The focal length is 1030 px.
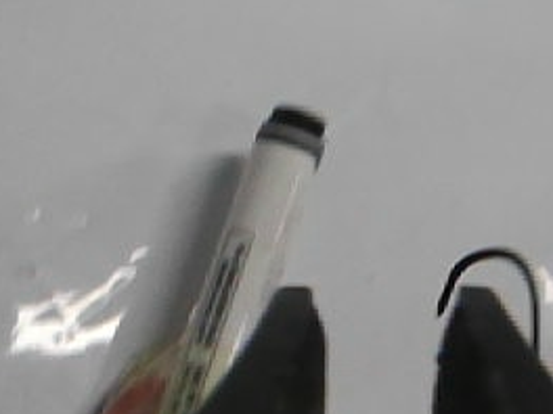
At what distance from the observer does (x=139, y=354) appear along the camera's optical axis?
0.732 feet

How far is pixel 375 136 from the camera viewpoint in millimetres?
248

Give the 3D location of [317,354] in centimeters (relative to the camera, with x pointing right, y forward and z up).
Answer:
(0.4, 10.1, -1.4)

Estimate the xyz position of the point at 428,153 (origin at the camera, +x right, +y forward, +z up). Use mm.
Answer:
(38, 255, 13)

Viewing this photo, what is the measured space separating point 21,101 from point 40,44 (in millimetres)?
12

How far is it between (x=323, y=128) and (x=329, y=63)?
0.017m

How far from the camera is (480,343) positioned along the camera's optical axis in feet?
0.323

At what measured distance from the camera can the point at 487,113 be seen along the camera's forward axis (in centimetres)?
26.3

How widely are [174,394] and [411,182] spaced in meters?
0.076

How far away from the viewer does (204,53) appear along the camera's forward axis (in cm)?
22.9

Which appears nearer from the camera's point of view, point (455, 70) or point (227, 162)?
point (227, 162)

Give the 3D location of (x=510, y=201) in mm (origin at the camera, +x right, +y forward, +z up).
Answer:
(60, 266, 1)

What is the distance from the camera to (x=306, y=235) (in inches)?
9.45

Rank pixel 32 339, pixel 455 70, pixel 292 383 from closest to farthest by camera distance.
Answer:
pixel 292 383
pixel 32 339
pixel 455 70

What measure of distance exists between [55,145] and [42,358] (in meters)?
0.042

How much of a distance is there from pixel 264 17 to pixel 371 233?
5.7cm

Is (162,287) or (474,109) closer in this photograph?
(162,287)

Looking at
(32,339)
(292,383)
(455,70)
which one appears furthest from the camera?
(455,70)

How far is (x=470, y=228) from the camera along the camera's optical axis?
260 millimetres

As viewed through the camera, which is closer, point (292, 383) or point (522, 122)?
point (292, 383)

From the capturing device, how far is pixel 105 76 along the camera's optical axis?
0.719 ft

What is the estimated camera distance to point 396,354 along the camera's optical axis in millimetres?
251
